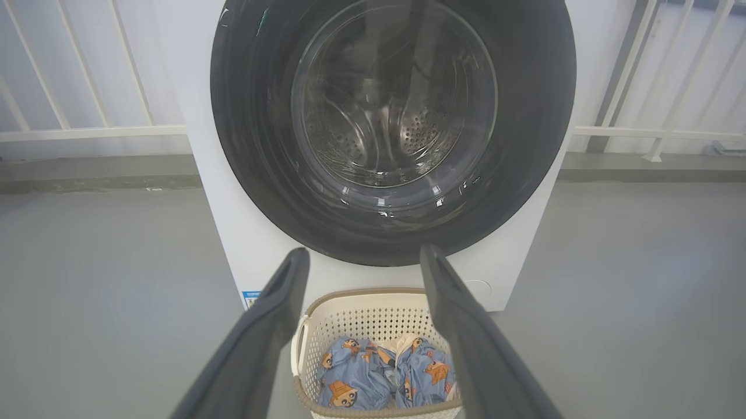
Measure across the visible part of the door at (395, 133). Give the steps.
Physical size ≈ 47.3 cm
Edge pixels: (217, 133), (564, 133)
Apparent size = 564 - 217 = 347 px
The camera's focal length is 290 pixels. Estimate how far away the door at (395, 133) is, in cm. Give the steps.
Distance from the camera = focal length · physical size / apparent size = 290 · 47.3 / 347 = 39.5 cm
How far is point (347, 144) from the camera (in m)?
0.48
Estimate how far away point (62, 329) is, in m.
0.61
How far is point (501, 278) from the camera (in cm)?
60.9
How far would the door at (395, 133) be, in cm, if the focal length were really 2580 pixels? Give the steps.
Distance from the camera = focal length · physical size / apparent size = 2580 · 47.3 / 347 = 351.7 cm
